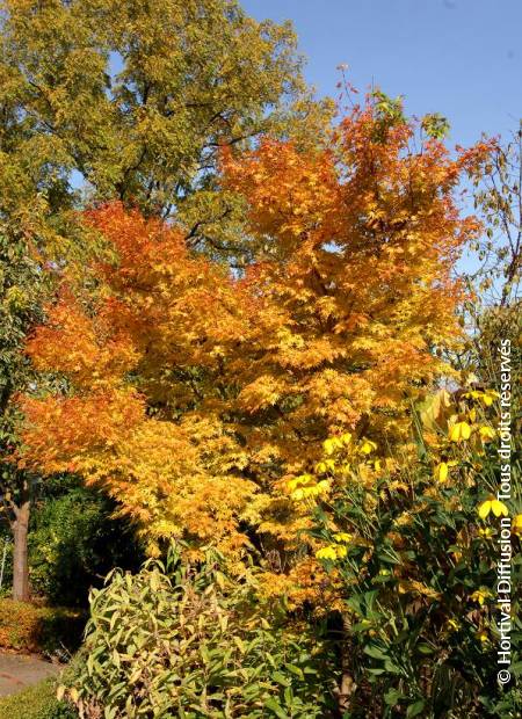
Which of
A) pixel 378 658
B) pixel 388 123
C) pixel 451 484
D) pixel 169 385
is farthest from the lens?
pixel 169 385

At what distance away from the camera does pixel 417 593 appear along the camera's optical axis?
3.31 m

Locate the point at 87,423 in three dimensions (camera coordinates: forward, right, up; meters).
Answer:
(6.24, -1.73, -0.64)

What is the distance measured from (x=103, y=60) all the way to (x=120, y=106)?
145 centimetres

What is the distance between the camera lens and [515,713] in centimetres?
256

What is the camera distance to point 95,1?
578 inches

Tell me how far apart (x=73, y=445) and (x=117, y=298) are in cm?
260

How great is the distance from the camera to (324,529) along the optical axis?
3.22 m

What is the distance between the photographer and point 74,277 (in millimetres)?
10398

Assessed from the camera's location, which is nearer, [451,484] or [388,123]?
[451,484]

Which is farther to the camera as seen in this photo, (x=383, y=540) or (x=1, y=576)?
(x=1, y=576)

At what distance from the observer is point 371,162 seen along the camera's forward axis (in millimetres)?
6383

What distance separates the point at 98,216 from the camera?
8242 mm

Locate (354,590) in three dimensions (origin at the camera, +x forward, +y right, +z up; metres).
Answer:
(3.08, 0.46, -1.14)

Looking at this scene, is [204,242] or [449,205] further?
[204,242]

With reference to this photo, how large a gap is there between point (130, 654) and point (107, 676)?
334 mm

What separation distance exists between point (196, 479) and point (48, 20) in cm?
1194

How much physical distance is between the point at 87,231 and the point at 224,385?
594 cm

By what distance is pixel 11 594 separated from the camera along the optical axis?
13477 millimetres

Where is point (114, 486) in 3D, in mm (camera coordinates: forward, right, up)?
(6680, -1570, -1359)

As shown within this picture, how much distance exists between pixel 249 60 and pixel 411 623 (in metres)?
15.7

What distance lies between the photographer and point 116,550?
37.6ft

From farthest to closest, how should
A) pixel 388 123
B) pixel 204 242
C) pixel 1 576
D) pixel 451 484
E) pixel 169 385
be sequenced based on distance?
pixel 204 242 > pixel 1 576 > pixel 169 385 > pixel 388 123 > pixel 451 484
